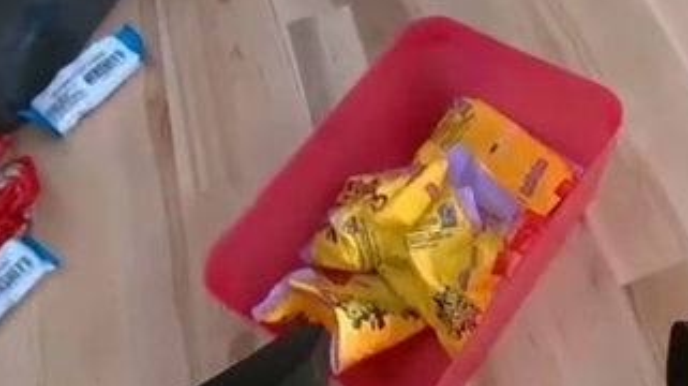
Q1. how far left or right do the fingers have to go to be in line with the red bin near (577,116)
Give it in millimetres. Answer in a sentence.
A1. Measured sideways from the fingers, the position of the red bin near (577,116) is 58 millimetres to the right.

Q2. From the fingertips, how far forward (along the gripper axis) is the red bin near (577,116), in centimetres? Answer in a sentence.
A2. The forward distance from the fingertips along the gripper's pointing direction to the red bin near (577,116) is 26 centimetres.

